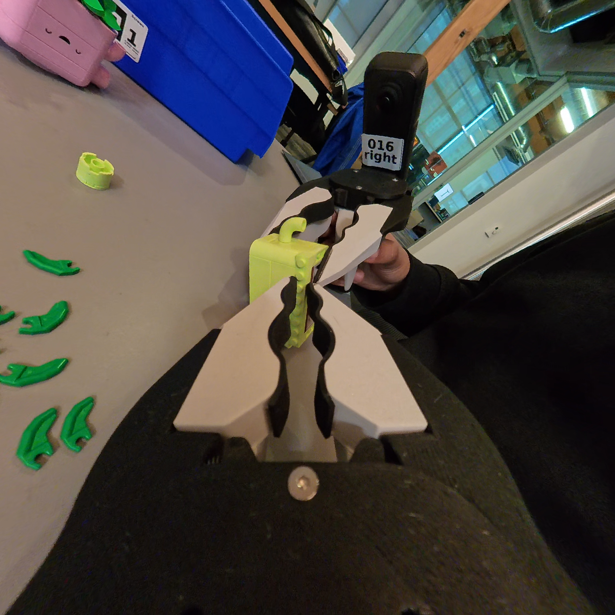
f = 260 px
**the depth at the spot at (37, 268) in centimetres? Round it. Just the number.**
12

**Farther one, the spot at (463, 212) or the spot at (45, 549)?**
spot at (463, 212)

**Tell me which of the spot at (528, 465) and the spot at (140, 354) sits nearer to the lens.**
spot at (140, 354)

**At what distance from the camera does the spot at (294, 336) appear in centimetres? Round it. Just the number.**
17

